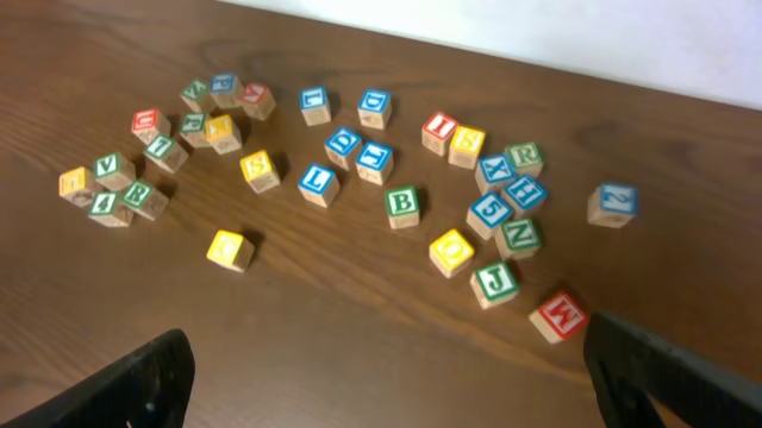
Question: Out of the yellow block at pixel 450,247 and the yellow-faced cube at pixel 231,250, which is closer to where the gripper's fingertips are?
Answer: The yellow block.

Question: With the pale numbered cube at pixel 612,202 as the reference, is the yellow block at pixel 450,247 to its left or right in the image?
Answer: Left.

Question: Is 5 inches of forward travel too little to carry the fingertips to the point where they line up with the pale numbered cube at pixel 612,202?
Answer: Yes.

